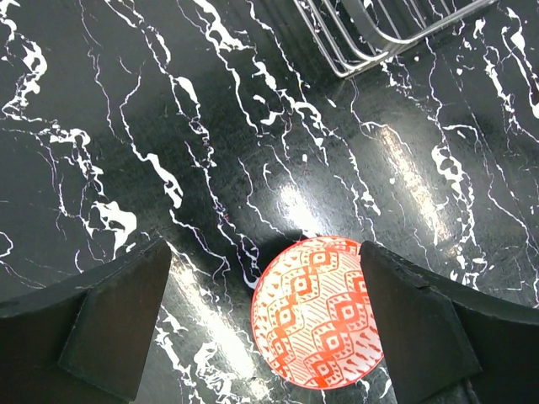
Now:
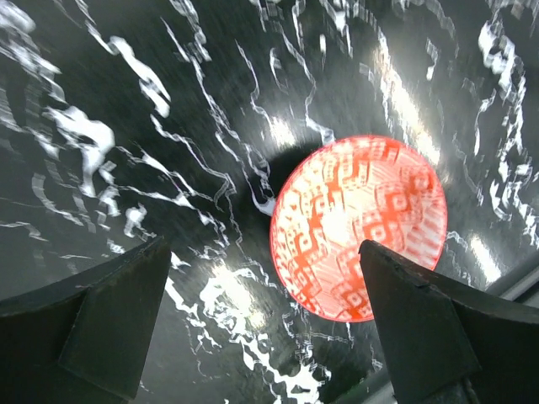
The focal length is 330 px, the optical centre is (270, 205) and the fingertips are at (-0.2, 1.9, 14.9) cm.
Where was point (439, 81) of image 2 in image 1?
[399, 188]
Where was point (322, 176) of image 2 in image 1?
[300, 262]
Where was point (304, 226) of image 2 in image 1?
[284, 302]
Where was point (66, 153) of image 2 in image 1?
[99, 233]
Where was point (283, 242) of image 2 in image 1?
[265, 315]
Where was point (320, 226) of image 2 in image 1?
[298, 303]
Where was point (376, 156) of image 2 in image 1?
[342, 250]
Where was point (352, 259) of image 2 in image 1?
[325, 333]
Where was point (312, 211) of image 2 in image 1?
[291, 290]
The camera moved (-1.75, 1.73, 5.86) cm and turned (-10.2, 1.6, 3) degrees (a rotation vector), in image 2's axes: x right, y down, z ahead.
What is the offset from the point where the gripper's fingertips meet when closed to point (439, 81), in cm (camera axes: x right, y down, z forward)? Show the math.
In image 1: (399, 188)
Lens distortion: small
With the camera's turn undone = (399, 188) rotated by (10.2, -1.6, -3) degrees = (389, 122)
Disparity in x = 389 − 439 = -50 px
Pixels from centre = 389 − 270 = 119 px
Depth = (focal length × move right − pixels from centre × move ahead) ÷ disparity = (330 × (-1.75) − 119 × 5.86) ÷ (-50) = (-577.5 − 697.34) ÷ (-50) = -1274.84 ÷ (-50) = 25.5 cm
Right of the camera ≈ 13.2 cm
Down from the camera ≈ -9.8 cm
From the fingertips = (right, down, depth) − fingertips = (13.2, -9.8, 25.5) − (-0.2, 1.9, 14.9) = (13.4, -11.7, 10.6) cm
Would closing now pinch that exact spot? no
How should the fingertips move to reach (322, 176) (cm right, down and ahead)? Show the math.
In image 1: (300, 262)
Lens distortion: small
With the camera's turn undone = (300, 262) rotated by (10.2, -1.6, -3) degrees = (292, 201)
Disparity in x = 292 − 322 = -30 px
Pixels from centre = 292 − 270 = 22 px
Depth = (focal length × move right − pixels from centre × move ahead) ÷ disparity = (330 × (-1.75) − 22 × 5.86) ÷ (-30) = (-577.5 − 128.92) ÷ (-30) = -706.42 ÷ (-30) = 23.5 cm
Right of the camera = (x − centre x) × depth ÷ focal length = (322 − 270) × 23.5 ÷ 330 = 3.7 cm
Down from the camera = (y − centre y) × depth ÷ focal length = (176 − 205) × 23.5 ÷ 330 = -2.1 cm
From the fingertips = (right, down, depth) − fingertips = (3.7, -2.1, 23.5) − (-0.2, 1.9, 14.9) = (3.9, -4.0, 8.6) cm
Would closing now pinch that exact spot? no
